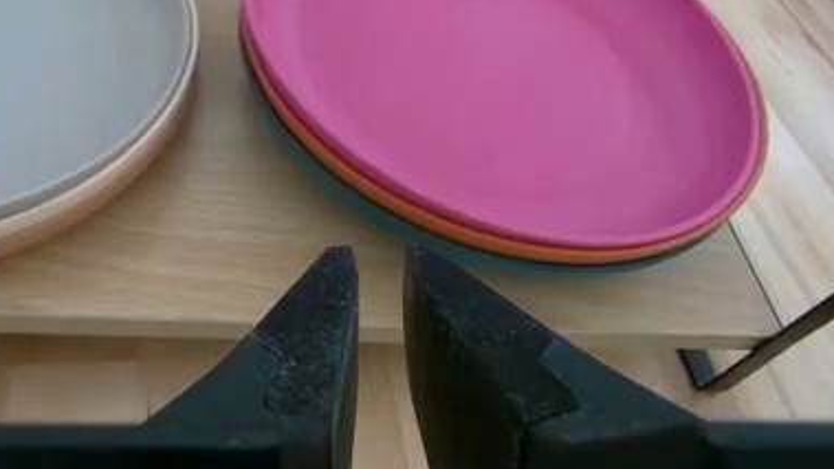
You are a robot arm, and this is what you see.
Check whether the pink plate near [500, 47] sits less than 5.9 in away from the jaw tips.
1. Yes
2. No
2.
